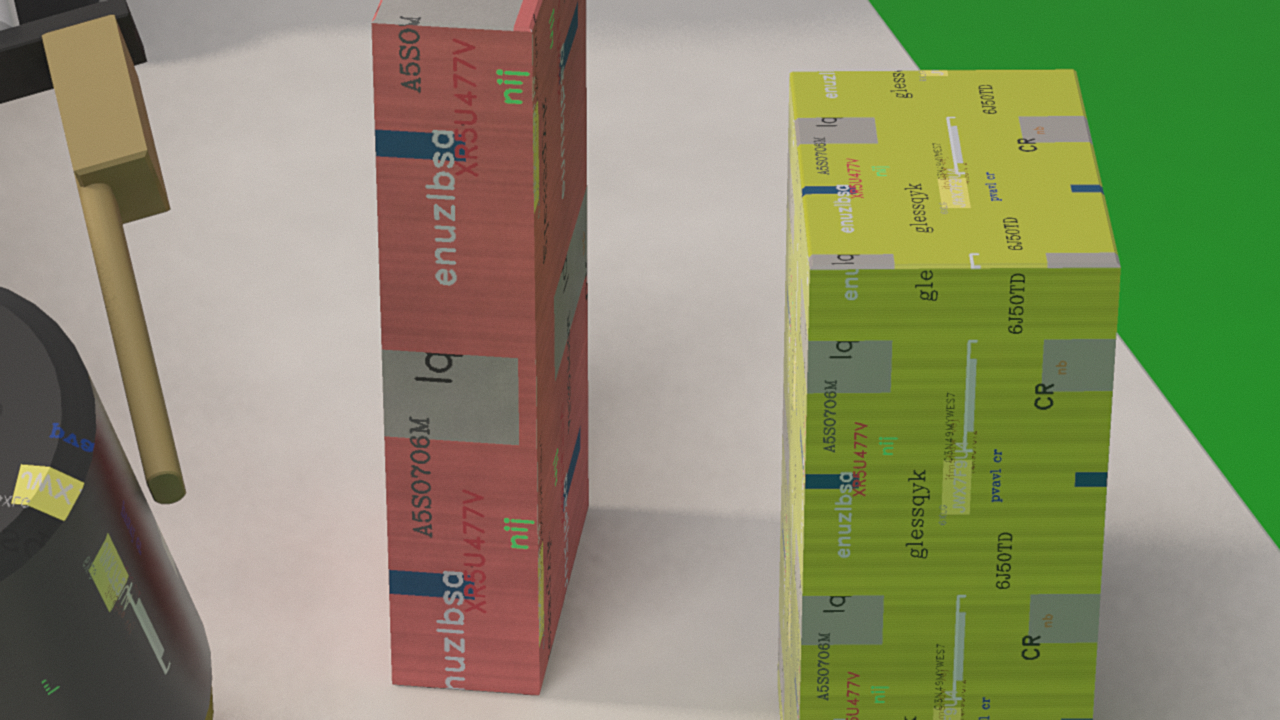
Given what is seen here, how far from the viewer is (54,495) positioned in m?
0.936

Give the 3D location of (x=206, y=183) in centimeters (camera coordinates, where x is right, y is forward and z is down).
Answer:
(-13.1, 136.7, -5.3)

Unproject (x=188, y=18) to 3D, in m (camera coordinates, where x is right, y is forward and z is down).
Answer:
(-0.146, 1.467, -0.111)

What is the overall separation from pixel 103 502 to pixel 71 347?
0.110ft

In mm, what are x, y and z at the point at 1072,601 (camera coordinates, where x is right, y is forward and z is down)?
(96, 1007, 54)

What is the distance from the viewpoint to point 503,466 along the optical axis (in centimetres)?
109.5

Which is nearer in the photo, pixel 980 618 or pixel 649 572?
pixel 980 618

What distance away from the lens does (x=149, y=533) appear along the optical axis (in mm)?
994

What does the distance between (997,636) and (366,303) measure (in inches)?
13.39

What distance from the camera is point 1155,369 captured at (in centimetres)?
258.5

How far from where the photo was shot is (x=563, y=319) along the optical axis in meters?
1.126

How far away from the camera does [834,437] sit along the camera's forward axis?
0.985 meters

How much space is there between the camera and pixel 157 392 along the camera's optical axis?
1.023 meters

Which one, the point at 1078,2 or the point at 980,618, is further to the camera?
the point at 1078,2

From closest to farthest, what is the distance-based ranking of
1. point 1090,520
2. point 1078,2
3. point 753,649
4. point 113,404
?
point 1090,520
point 753,649
point 113,404
point 1078,2

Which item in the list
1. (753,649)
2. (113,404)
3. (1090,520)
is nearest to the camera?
(1090,520)

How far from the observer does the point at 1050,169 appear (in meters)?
1.003

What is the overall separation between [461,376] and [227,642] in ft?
0.368

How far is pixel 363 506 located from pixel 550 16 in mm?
191

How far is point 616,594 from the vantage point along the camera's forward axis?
1.168 m

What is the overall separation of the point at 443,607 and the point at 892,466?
0.555 feet

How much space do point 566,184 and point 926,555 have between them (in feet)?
0.542
